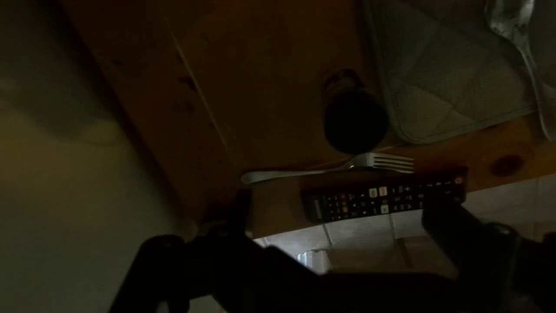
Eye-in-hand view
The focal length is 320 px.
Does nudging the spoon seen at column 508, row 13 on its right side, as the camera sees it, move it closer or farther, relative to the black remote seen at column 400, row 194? closer
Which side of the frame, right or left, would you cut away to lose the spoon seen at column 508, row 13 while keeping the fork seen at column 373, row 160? right
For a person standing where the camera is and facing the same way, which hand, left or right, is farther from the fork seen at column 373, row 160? left
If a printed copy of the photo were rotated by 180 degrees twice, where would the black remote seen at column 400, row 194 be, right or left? right
